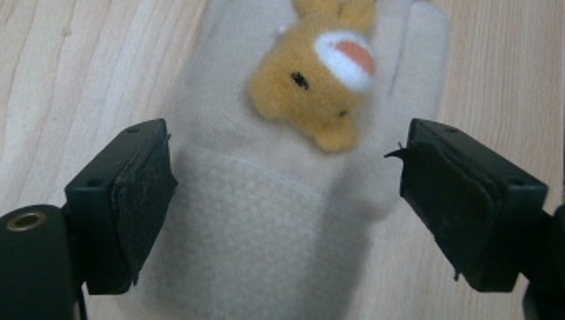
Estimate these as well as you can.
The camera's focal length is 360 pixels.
I wonder if the surface at (0, 167) is further away from the camera than the surface at (199, 185). -> yes
Find the depth of the surface at (22, 75). I need it in centimetres. Round it. Number only. -> 14
Range to the surface at (519, 15) (centimetres)? Round it. Number only. -> 20
what depth is the surface at (212, 10) at
I need it in centimetres. Round it. Number only. -> 17
